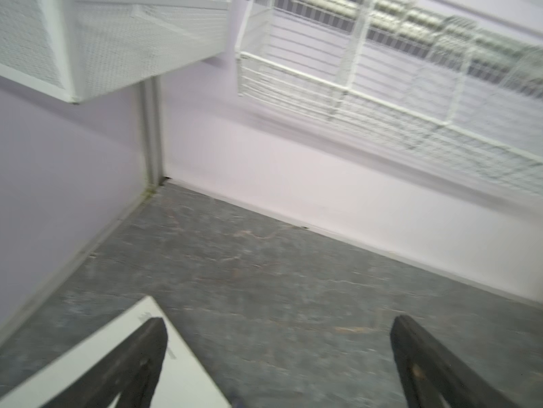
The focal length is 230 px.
(1) Find the depth of the spot at x=376, y=350. Roughly is fine.
Solution: I'd estimate 364 millimetres.
(2) How far does the camera sit from the spot at x=7, y=108? Roughly is fine.
Solution: I'd say 236 millimetres.
(3) Can you tell if the spot at x=220, y=383 is more than 450 millimetres away from the camera? (Y/N)
Solution: N
